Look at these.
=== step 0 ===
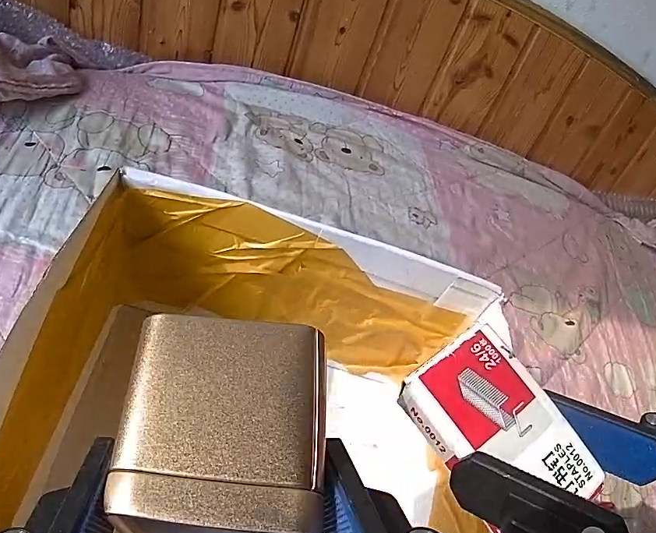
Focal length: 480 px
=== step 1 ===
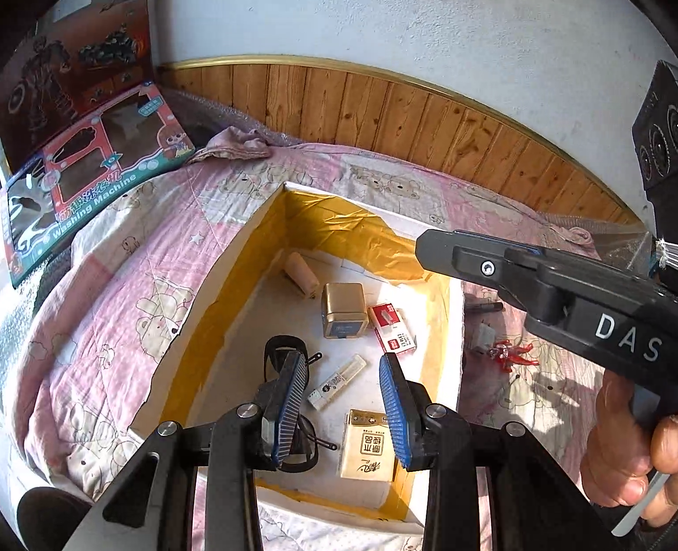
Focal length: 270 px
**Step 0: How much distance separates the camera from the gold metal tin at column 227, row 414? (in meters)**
roughly 0.096 m

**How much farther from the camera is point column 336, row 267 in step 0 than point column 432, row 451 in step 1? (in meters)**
0.203 m

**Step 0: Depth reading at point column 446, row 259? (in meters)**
roughly 0.462 m

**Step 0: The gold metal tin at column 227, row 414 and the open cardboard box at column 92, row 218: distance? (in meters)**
roughly 0.152 m

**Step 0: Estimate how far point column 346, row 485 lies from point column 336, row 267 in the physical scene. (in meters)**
roughly 0.176 m

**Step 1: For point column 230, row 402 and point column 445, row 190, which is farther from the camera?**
point column 445, row 190

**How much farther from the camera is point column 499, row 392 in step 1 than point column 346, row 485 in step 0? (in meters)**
0.210 m

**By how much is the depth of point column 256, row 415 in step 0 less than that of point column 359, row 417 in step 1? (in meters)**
0.149 m

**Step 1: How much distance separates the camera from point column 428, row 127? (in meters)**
roughly 0.543 m

